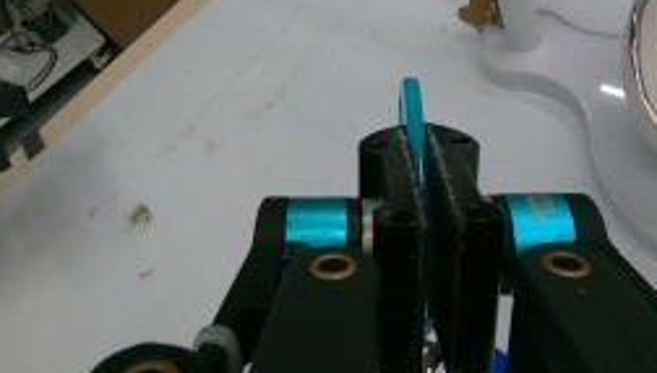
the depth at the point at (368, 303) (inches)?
Approximately 2.5in.
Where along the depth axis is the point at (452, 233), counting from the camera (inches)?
Looks like 3.2in.
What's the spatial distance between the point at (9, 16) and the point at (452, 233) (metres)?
Estimated: 2.476m.
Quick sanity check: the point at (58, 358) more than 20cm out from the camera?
yes
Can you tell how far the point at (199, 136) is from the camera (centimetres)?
Maybe 45.4cm.
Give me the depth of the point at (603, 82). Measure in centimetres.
Its depth is about 30.2cm.
